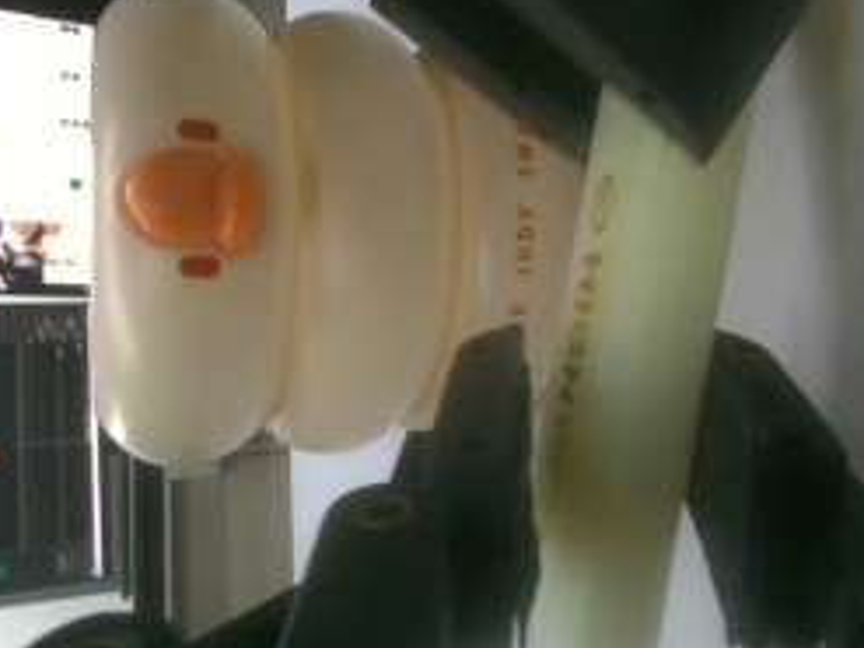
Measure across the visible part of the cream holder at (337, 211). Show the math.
Real size: about 9.4 cm
Edge pixels: (335, 15), (335, 450)
Size in pixels = 450 - 15 = 435 px
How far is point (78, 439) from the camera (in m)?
1.681
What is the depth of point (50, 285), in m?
1.630
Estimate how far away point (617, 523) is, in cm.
8.9
